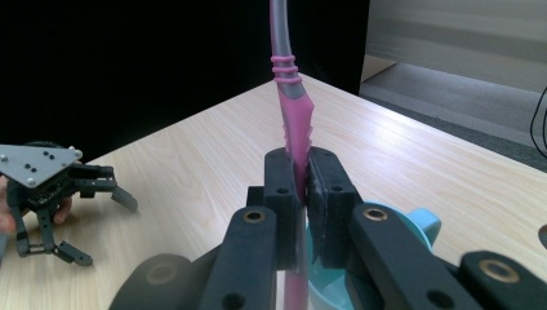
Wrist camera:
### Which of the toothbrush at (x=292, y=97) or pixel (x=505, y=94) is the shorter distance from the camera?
the toothbrush at (x=292, y=97)

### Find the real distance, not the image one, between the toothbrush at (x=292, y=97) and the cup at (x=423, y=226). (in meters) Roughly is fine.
~0.17 meters

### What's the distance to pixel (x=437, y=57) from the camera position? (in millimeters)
~1360 millimeters

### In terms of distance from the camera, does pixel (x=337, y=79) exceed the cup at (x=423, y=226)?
yep

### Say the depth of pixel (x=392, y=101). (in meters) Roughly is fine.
~1.71 meters

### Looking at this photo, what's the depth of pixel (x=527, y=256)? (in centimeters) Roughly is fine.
~26 centimeters

